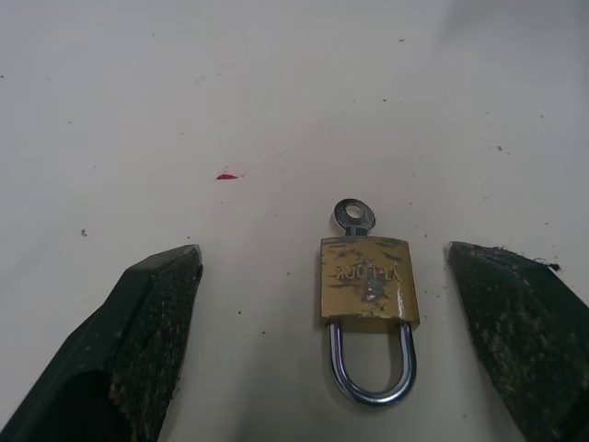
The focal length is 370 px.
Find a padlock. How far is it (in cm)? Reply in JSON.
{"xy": [369, 296], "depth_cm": 8.9}
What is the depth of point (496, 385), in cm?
8.0
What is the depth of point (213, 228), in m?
0.113
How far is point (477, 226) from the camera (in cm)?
11.0
